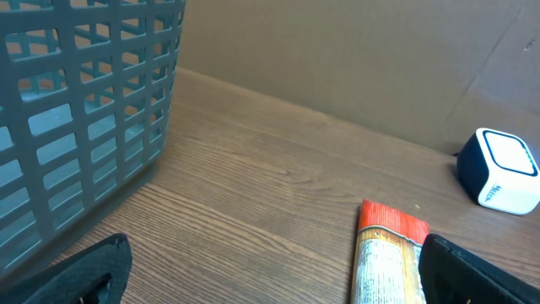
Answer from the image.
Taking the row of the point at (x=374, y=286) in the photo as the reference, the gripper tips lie above it.
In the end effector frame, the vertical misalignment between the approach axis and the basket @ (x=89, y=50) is 55 mm up.
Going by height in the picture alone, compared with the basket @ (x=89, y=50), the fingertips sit lower.
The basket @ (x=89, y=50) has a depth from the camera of 172 mm.
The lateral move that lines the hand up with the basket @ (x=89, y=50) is 115 mm to the left.
